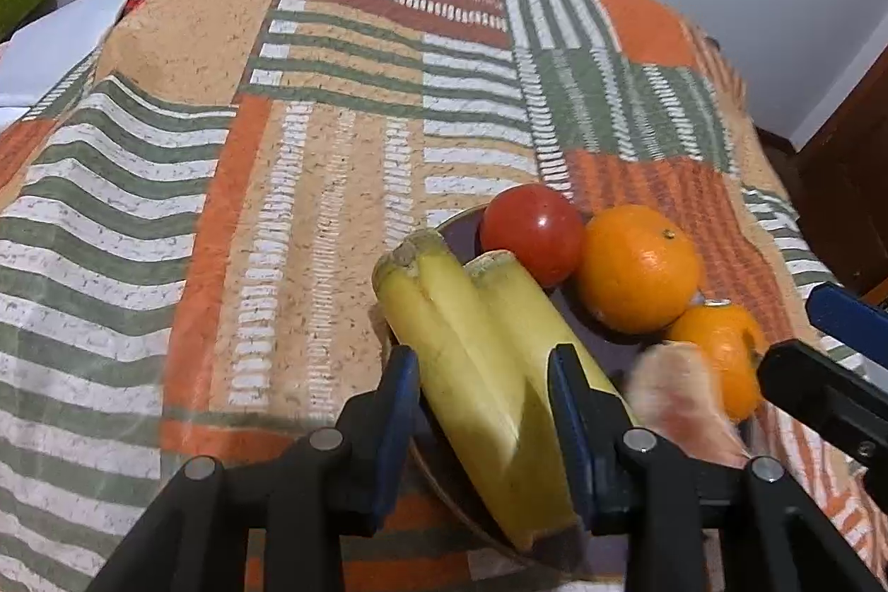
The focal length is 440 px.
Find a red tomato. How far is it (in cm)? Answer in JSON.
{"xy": [527, 221], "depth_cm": 18.9}
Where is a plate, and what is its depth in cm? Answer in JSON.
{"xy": [575, 552], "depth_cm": 12.7}
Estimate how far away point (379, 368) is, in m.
0.17
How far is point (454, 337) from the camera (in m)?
0.13
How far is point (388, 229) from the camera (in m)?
0.22
